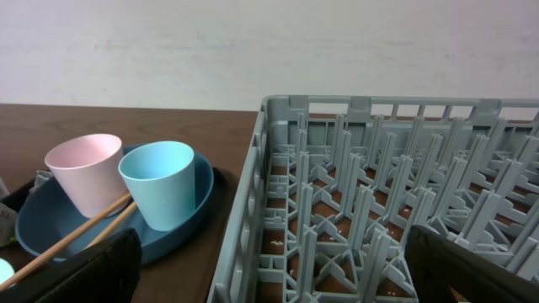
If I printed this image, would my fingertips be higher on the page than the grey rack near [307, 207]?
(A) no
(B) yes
A
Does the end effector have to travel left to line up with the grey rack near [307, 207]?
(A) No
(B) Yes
A
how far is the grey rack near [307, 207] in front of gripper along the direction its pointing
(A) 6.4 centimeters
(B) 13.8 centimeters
B
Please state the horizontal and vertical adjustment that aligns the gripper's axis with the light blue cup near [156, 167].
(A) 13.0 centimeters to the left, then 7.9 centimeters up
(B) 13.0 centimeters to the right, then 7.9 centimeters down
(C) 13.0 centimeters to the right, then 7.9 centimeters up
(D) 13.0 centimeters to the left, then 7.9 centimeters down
D
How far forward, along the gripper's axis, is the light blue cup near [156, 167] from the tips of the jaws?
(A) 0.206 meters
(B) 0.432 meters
A
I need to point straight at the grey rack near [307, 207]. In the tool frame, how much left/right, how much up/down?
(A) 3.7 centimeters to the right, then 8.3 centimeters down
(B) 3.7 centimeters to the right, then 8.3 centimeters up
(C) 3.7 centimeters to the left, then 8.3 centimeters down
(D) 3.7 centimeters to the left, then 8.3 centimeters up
A
